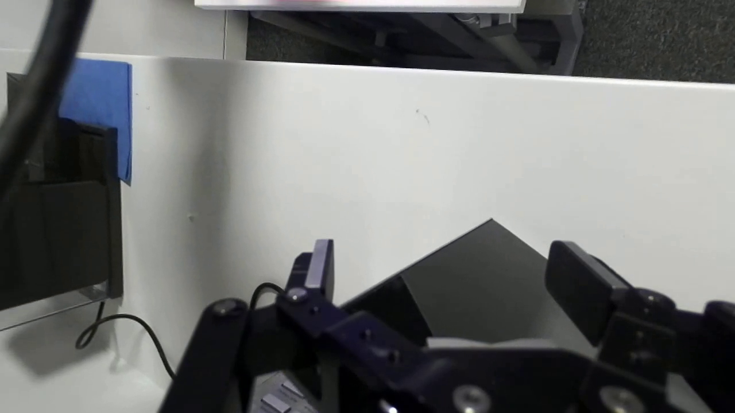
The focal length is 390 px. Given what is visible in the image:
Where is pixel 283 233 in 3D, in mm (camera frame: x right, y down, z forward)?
(-100, 36, 504)

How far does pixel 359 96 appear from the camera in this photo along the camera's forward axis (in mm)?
422

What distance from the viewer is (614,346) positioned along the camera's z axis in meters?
0.09

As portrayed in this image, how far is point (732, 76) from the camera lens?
0.96m

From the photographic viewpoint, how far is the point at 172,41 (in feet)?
5.09

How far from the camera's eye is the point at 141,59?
62.4 cm

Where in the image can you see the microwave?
(487,275)

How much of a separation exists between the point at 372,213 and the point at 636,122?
9.74 inches

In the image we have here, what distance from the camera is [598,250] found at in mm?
322

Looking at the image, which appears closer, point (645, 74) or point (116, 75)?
point (116, 75)

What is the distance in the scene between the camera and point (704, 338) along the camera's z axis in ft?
0.37

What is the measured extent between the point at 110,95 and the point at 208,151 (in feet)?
0.90

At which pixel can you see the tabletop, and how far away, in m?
(321, 154), 0.457 m

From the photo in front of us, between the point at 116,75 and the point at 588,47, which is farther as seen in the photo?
the point at 588,47

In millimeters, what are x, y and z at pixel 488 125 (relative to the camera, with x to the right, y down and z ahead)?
(115, -73, 355)

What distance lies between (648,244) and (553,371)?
28.7cm

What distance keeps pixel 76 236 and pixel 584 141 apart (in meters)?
0.75

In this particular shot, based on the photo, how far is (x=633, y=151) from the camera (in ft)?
0.99

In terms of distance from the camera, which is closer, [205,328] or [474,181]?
[205,328]
